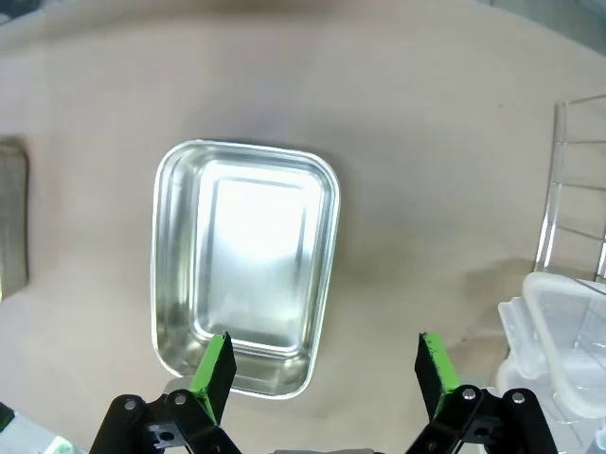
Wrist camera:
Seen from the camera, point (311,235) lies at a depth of 27.6 centimeters.
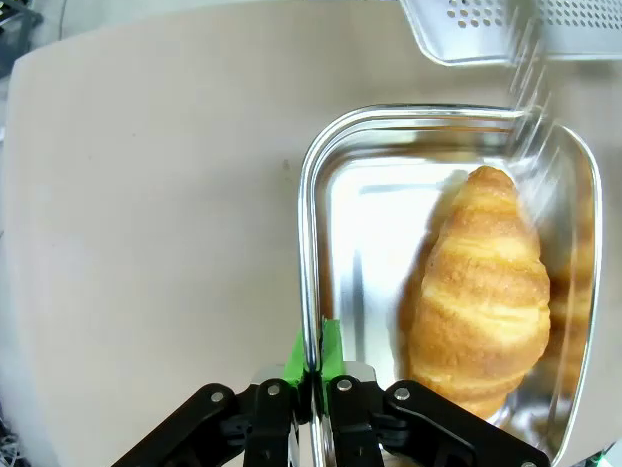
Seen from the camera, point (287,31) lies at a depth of 31.1 centimeters.
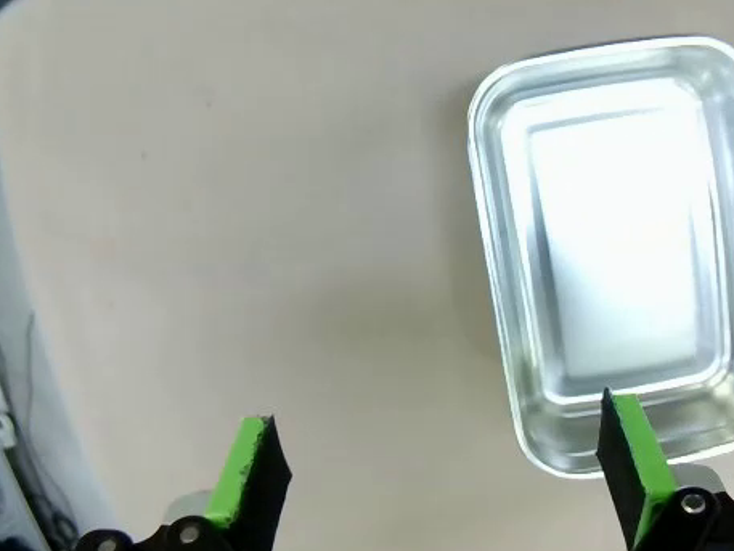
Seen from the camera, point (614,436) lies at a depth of 12.5 centimeters.
